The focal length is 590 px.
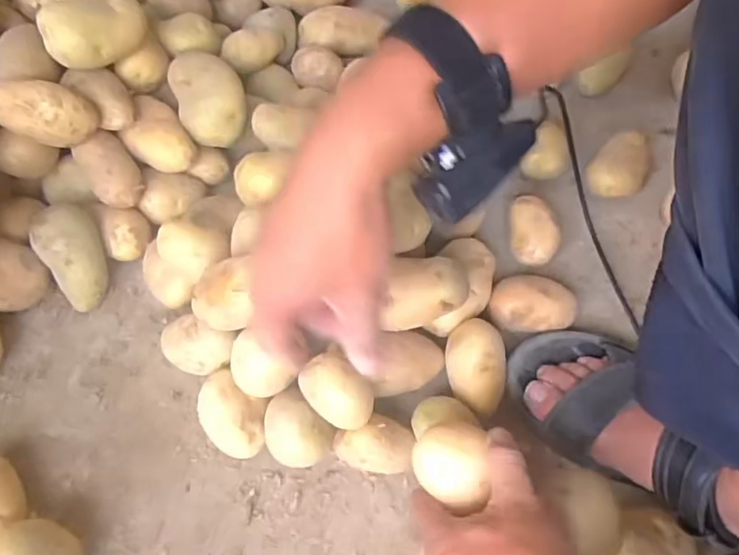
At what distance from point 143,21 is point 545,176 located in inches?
16.25

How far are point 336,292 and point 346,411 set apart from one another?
15.1cm

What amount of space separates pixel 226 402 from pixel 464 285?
20.9 cm

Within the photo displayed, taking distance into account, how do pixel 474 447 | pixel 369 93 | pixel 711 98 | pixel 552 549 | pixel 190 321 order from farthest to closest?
pixel 190 321, pixel 474 447, pixel 552 549, pixel 369 93, pixel 711 98

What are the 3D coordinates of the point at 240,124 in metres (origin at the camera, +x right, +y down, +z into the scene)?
(-0.125, -0.149, 0.573)

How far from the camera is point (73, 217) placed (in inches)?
20.31

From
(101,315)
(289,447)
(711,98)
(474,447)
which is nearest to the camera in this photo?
(711,98)

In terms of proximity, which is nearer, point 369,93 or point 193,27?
point 369,93

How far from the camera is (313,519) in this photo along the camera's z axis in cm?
45.8

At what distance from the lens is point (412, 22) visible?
273 mm

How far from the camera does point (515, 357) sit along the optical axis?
51.1cm

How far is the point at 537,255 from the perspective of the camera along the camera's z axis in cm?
53.8

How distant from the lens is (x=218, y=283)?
1.436 ft

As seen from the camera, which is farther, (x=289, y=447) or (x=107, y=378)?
(x=107, y=378)

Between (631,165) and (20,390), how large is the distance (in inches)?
23.91

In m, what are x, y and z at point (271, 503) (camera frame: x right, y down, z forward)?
(-0.077, 0.177, 0.462)

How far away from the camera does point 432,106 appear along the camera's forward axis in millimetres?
269

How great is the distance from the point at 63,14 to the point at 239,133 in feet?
0.57

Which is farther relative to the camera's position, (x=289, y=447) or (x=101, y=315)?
(x=101, y=315)

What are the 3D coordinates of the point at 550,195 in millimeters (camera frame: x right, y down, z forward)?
(186, -84, 607)

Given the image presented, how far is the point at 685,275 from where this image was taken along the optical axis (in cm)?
26.7

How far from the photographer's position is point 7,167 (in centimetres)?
51.8

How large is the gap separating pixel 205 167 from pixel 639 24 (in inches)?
16.28
